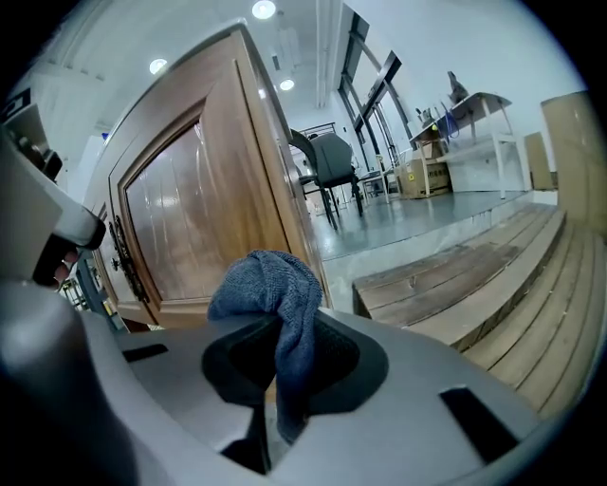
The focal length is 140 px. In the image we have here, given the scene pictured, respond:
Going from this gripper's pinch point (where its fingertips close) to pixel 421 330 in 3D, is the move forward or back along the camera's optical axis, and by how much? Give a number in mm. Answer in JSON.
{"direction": "forward", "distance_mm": 115}

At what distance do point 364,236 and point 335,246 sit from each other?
160 mm

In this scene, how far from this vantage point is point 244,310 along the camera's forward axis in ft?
0.286

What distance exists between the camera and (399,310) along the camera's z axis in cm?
30.0

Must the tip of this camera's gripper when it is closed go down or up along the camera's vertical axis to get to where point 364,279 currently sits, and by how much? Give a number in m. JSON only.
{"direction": "down", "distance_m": 0.098}

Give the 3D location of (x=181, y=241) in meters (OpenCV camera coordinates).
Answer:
(-0.129, 0.003, 0.127)

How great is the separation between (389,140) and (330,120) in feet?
10.468

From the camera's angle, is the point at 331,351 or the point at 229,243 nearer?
the point at 331,351

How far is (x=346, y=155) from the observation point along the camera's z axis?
3.676ft

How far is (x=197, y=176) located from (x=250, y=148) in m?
0.062

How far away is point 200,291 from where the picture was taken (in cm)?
13.8

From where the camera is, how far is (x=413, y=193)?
1529 mm

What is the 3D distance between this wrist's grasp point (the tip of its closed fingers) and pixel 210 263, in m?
0.092

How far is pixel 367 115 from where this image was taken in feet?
10.316

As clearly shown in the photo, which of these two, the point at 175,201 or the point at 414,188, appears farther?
the point at 414,188

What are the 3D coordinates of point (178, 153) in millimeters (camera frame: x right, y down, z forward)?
(-126, -88, 106)

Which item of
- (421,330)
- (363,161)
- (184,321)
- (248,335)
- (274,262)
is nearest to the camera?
(248,335)

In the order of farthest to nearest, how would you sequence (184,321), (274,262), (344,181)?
(344,181) > (184,321) > (274,262)

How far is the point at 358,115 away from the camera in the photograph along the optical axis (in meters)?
3.517

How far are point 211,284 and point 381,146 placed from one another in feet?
15.178

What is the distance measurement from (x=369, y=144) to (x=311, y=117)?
2.861 m

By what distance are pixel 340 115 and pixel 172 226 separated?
635.6cm

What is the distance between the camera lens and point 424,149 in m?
1.311

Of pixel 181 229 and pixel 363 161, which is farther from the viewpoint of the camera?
pixel 363 161

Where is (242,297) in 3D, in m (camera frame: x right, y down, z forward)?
(-0.040, 0.039, 0.087)

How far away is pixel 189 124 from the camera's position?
9.6 centimetres

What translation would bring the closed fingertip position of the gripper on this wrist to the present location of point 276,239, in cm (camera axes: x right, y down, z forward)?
(-1.3, -5.2, 0.3)
